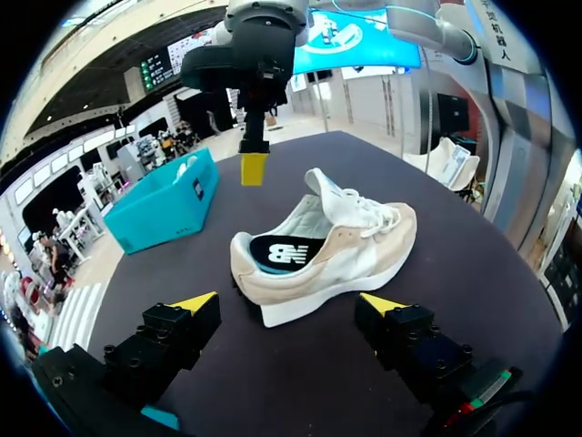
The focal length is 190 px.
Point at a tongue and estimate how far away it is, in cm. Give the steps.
Position in the image: (340, 211)
Edge pixels: (316, 168), (351, 226)
Size in pixels = sqrt((351 - 316)^2 + (226 - 168)^2) = 68 px
True size: about 6.7 cm
Distance = focal length * true size / size in pixels = 190 * 6.7 / 68 = 18.7 cm
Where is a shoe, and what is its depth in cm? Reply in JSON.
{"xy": [342, 241], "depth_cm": 18.5}
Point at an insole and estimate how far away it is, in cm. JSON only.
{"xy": [277, 254], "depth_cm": 20.9}
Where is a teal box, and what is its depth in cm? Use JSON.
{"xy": [165, 208], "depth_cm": 38.9}
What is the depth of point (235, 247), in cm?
19.3
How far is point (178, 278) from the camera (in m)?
0.330
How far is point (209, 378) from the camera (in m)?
0.173
